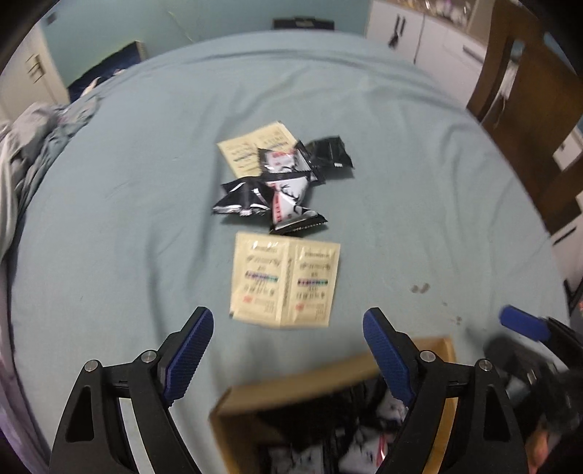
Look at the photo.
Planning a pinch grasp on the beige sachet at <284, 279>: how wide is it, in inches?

Approximately 3.6 in

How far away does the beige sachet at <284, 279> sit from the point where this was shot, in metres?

Approximately 0.186 m

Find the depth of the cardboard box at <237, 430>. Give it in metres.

Approximately 0.121 m

